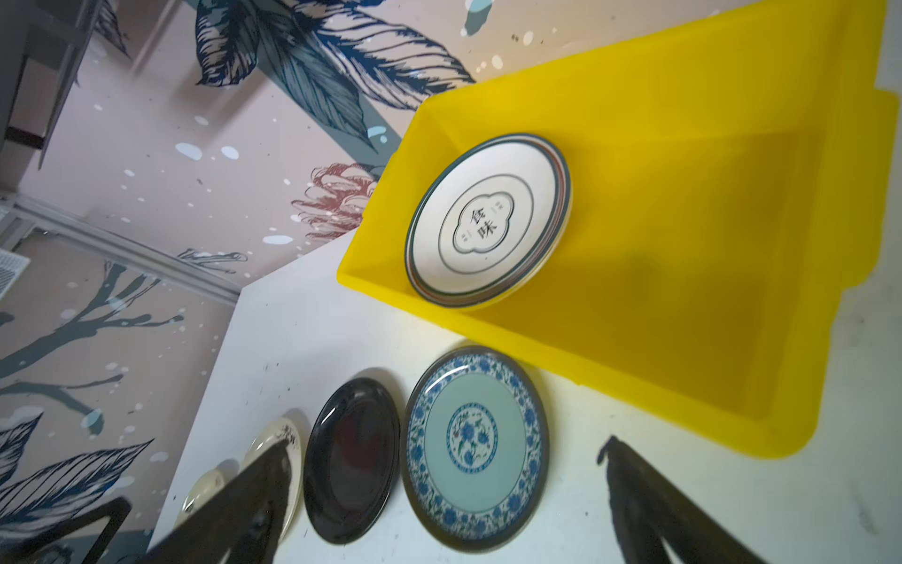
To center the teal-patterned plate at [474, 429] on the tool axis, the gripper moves 2.5 cm to the right and 15.9 cm down.
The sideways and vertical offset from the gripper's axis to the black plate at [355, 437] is 10.6 cm to the left and 23.3 cm down.
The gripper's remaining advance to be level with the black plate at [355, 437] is 18.9 cm.
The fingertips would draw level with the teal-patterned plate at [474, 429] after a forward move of 13.8 cm.
